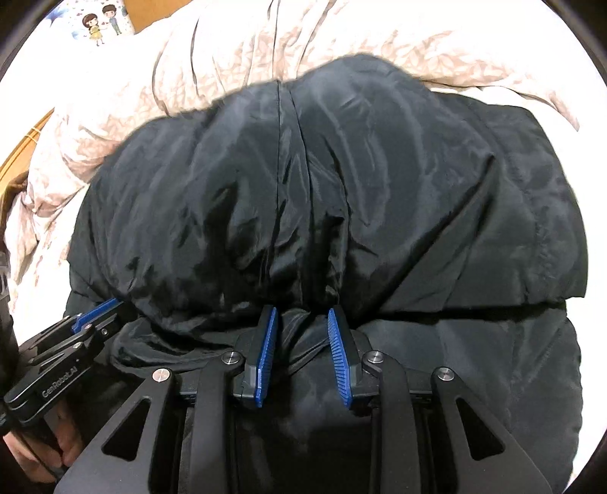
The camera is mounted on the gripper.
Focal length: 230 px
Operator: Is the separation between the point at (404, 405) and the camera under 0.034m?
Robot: No
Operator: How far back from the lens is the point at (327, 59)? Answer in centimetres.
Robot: 30.0cm
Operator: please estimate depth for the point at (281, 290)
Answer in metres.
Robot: 0.112m
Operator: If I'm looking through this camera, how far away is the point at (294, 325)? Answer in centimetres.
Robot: 10.9cm
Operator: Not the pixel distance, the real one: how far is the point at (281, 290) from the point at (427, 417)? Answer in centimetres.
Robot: 8.5cm
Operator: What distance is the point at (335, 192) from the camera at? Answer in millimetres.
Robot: 104mm
